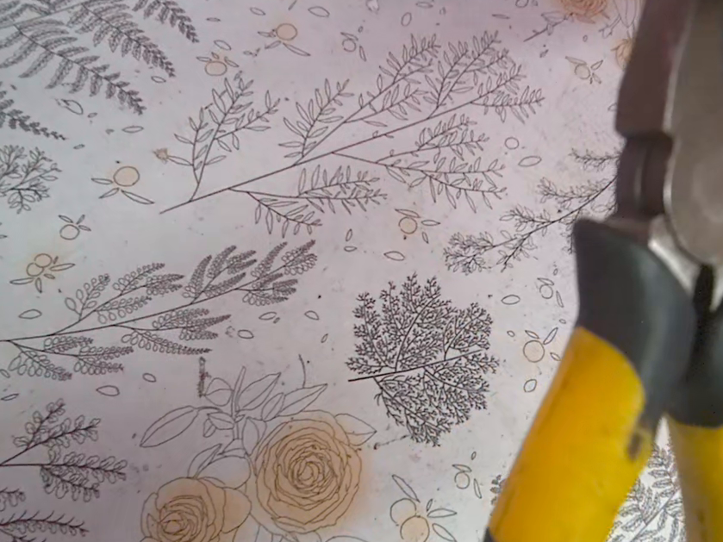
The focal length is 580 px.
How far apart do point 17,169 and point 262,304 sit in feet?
0.306

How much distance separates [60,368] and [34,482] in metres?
0.034

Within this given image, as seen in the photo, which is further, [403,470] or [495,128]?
[495,128]

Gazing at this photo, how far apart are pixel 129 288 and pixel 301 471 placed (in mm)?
84

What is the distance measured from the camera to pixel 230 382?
0.705ft

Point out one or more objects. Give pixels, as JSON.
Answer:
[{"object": "held pliers", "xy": [714, 195]}]

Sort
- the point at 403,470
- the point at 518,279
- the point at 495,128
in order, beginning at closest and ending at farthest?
the point at 403,470 → the point at 518,279 → the point at 495,128

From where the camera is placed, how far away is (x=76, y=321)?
22.2cm

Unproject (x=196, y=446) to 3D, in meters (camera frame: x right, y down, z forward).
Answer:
(-0.052, 0.056, 0.209)

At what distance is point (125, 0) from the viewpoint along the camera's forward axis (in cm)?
26.1

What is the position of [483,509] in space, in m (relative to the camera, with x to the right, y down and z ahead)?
(0.044, 0.080, 0.198)

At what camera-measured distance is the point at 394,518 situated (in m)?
0.199

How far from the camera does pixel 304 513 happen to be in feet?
0.658

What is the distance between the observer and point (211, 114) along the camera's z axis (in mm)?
246

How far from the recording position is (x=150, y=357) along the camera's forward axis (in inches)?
8.59

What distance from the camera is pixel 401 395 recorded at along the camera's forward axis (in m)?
0.212

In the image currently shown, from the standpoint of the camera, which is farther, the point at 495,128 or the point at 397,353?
the point at 495,128

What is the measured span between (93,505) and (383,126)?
160mm
